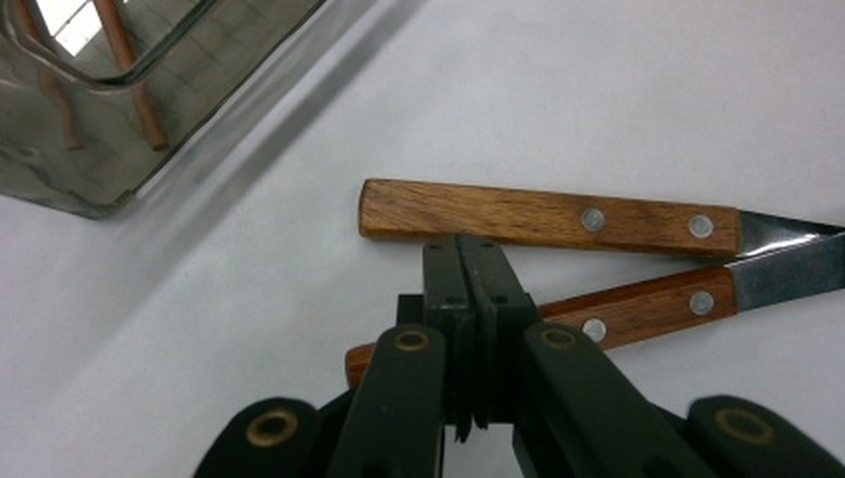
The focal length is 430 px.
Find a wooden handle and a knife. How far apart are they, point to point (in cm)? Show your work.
Wooden handle: at (409, 210), depth ≈ 11.5 cm
Knife: at (626, 313), depth ≈ 10.7 cm
Difference in the image plane ≈ 6.0 cm
Depth difference = 11.5 - 10.7 = 0.8 cm
Straight-line distance = √(difference in the image plane² + depth difference²) = √(6.0² + 0.8²) = 6.1 cm
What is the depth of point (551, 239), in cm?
11.2
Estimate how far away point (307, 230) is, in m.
0.12
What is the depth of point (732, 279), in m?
0.11
